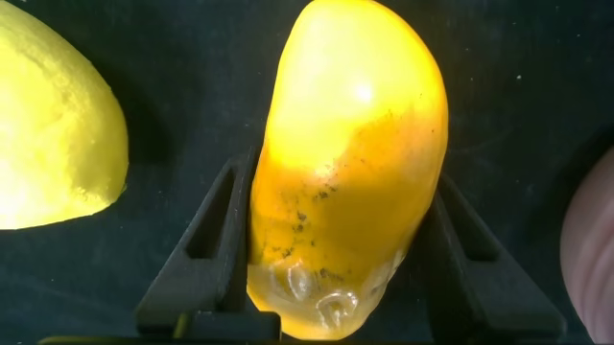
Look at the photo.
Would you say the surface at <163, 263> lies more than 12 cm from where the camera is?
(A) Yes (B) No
A
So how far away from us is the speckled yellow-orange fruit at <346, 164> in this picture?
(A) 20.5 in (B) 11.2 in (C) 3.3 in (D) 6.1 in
C
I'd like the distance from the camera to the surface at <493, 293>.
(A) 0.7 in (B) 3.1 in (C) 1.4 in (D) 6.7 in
B
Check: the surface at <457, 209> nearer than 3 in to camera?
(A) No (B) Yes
A
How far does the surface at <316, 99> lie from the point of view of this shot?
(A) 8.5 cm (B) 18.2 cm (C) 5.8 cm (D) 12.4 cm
A
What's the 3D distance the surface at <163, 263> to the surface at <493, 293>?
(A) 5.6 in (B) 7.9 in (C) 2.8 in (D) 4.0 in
A
